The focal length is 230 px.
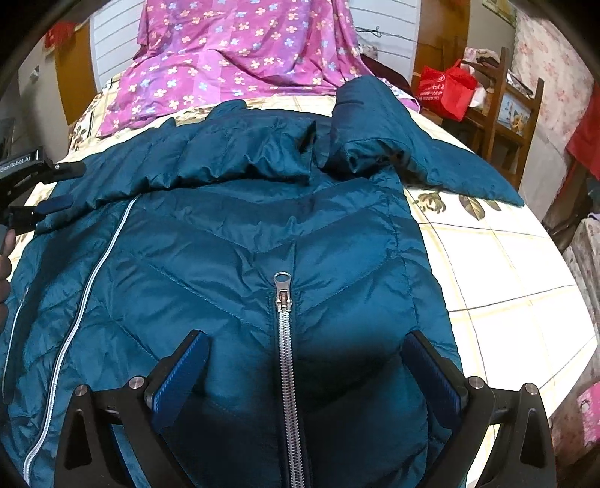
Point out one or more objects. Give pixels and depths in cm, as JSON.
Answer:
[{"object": "teal jacket", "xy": [263, 233], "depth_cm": 16.1}, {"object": "bed", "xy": [488, 263], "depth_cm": 18.0}]

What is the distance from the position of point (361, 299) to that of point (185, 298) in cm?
10.5

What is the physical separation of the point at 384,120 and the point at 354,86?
0.321 ft

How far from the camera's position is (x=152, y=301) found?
12.2cm

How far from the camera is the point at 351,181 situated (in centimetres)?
20.3

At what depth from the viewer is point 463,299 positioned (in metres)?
0.15

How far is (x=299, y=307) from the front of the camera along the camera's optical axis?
5.10 inches

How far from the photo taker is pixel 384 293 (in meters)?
0.13

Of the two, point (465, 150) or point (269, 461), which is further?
point (465, 150)

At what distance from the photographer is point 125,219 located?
18.0cm

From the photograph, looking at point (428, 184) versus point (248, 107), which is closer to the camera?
point (428, 184)

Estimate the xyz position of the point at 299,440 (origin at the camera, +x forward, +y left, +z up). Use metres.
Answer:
(0.085, 0.001, -0.081)

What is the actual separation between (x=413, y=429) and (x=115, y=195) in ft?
1.08

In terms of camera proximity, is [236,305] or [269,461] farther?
[236,305]

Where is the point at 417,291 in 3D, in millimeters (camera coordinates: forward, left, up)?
(132, -73, -15)

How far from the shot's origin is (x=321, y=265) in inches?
5.71

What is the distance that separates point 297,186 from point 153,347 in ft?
0.58

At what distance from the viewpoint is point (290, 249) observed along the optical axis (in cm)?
15.4
